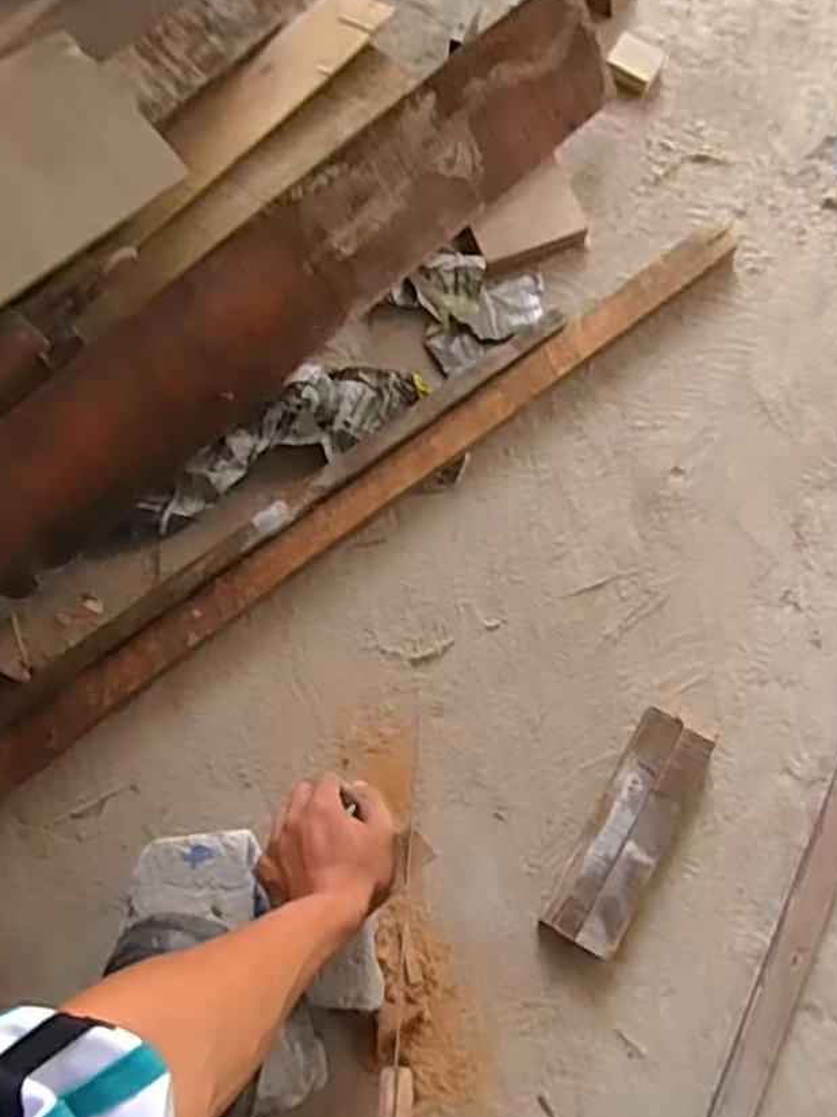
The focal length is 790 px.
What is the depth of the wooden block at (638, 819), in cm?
67.0
